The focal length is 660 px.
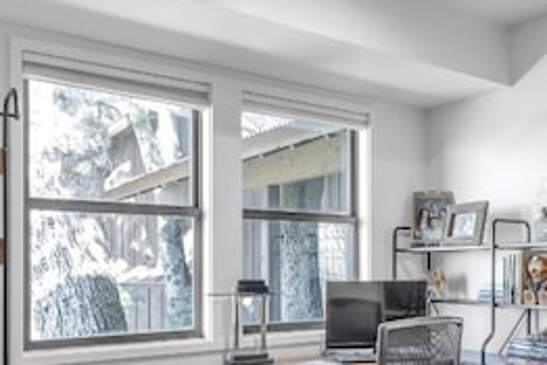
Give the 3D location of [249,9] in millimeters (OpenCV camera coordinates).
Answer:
(-80, -666, 2727)

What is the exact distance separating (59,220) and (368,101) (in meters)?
1.83

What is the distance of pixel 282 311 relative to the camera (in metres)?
3.60

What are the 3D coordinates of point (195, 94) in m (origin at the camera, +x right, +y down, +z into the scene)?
(-0.37, -0.41, 3.37)

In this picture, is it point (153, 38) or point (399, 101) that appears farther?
point (399, 101)

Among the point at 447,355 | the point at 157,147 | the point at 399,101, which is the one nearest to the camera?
the point at 447,355

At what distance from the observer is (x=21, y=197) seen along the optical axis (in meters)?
2.87

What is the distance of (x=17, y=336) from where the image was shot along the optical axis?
274 centimetres

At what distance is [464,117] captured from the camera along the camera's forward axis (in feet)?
12.6

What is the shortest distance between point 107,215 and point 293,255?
1.05 m

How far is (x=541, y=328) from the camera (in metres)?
3.20

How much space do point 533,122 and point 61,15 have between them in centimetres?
229

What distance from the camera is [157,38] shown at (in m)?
3.01

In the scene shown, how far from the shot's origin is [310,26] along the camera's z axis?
288 cm

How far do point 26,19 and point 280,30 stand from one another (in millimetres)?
1013

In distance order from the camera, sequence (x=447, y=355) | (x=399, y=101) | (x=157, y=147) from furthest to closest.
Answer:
(x=399, y=101) > (x=157, y=147) > (x=447, y=355)

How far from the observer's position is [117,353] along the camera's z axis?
2.93 metres

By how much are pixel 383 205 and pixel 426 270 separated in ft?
1.60

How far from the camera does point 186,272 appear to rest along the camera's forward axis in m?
3.32

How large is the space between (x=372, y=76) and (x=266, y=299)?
4.18ft

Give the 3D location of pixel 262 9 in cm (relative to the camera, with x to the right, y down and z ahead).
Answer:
(-3, -68, 276)

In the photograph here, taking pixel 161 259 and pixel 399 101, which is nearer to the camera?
pixel 161 259
